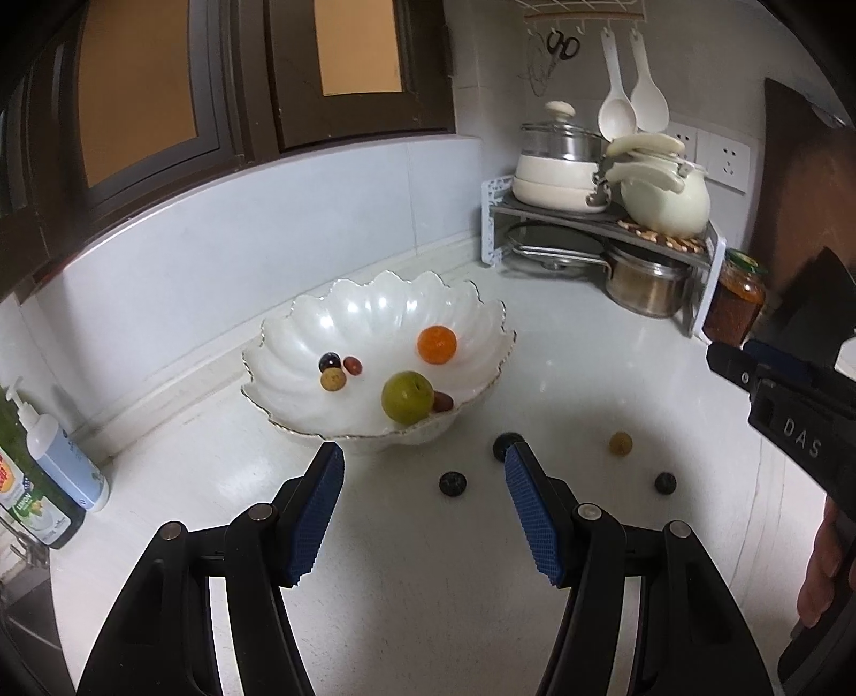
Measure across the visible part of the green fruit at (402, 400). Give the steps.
Physical span ≈ 4.8 cm
Endpoints: (384, 411), (430, 384)
Span in pixels = √((430 − 384)² + (411 − 384)²) = 53 px
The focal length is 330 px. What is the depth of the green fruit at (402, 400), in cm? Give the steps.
Distance = focal length × physical span / span in pixels = 330 × 4.8 / 53 = 29.9 cm
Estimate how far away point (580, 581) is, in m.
0.052
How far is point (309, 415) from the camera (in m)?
0.320
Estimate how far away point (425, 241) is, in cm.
54.4
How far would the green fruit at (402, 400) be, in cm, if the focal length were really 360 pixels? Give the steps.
Distance = focal length × physical span / span in pixels = 360 × 4.8 / 53 = 32.6 cm
